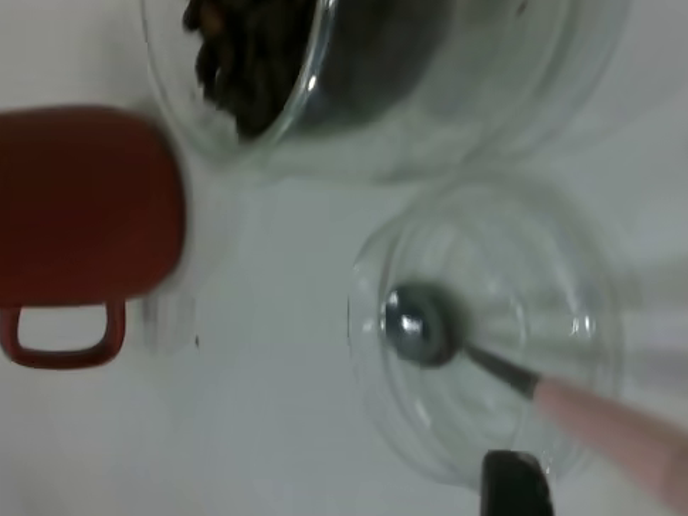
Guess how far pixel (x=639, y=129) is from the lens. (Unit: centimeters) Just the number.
20.1
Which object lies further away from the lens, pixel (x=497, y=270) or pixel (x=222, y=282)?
pixel (x=222, y=282)
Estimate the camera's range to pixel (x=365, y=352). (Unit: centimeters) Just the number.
30.0
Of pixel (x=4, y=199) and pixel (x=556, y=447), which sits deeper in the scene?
pixel (x=4, y=199)
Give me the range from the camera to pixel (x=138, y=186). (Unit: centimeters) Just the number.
38.6
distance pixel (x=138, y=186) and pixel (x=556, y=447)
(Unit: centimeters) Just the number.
23.0
